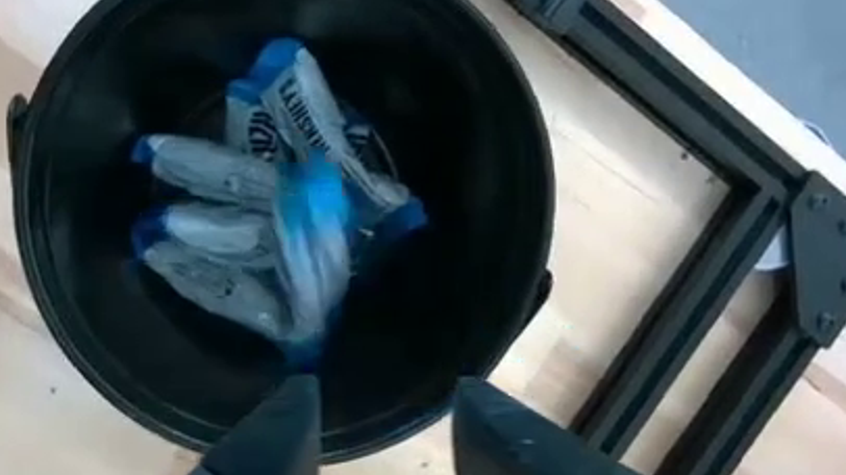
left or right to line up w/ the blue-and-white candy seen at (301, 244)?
left
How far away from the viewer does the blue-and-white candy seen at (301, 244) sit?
around 9.6 inches
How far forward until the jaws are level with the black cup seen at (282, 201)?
around 5.7 inches
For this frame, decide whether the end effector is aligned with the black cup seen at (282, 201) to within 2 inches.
yep
